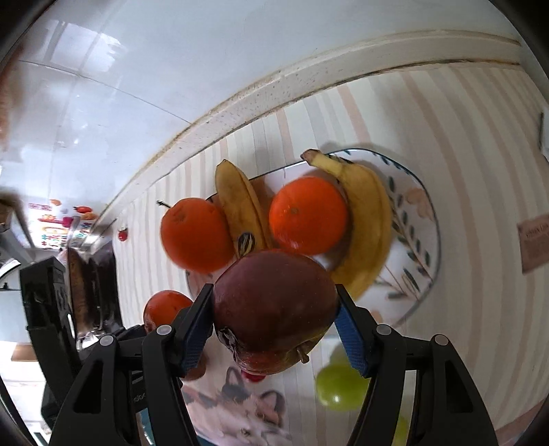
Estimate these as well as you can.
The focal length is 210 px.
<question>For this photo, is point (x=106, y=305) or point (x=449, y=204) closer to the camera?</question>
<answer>point (x=449, y=204)</answer>
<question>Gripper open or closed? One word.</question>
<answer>Closed</answer>
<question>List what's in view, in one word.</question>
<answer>Fruit</answer>
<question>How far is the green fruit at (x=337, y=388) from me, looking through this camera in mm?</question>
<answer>roughly 133 millimetres</answer>
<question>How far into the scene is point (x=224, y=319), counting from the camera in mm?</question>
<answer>roughly 83 millimetres</answer>
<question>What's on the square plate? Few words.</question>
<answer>The plate is round; bananas and other fruit.</answer>
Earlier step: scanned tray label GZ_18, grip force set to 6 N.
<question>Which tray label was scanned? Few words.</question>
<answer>GZ_18</answer>
